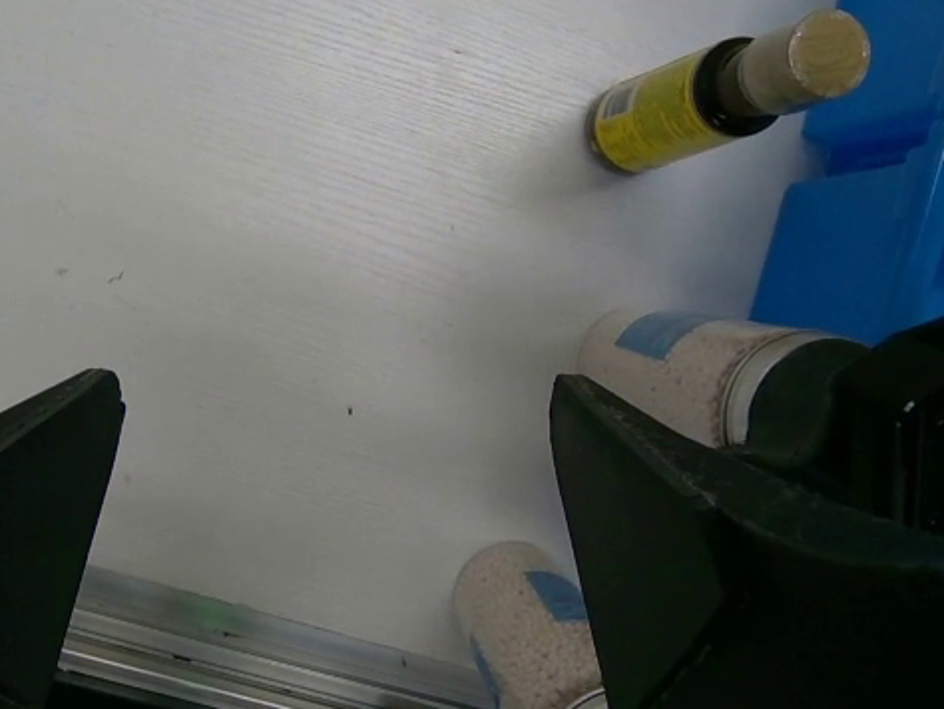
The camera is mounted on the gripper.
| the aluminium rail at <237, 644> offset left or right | Left 5.7 centimeters. |
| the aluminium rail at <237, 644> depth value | 40.1 centimeters. |
